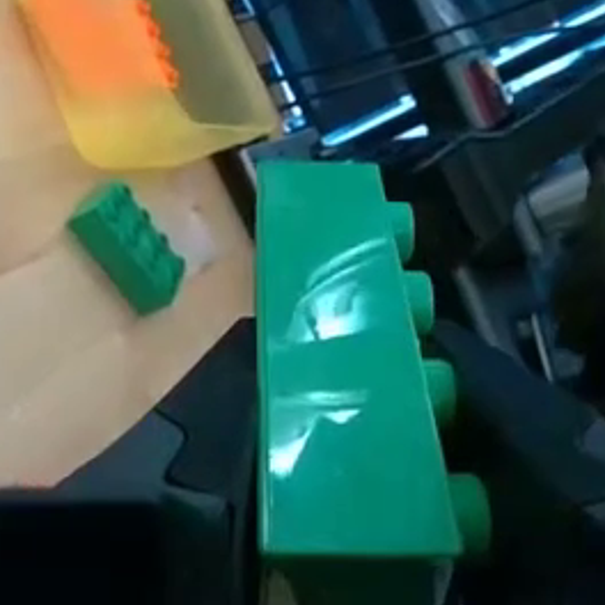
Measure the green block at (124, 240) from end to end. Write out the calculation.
Physical size ≈ 6.5 cm
Edges: (89, 197), (172, 298)
Size in the image = √((172 − 89)² + (298 − 197)²) = 131 px
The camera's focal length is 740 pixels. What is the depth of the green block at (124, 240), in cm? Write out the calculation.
Distance = focal length × physical size ÷ size in the image = 740 × 6.5 ÷ 131 = 36.7 cm
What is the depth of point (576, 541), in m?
0.058
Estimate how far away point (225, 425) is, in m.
0.070
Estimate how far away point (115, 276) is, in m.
0.368
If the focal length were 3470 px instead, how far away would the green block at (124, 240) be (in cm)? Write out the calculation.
Distance = focal length × physical size ÷ size in the image = 3470 × 6.5 ÷ 131 = 172.2 cm
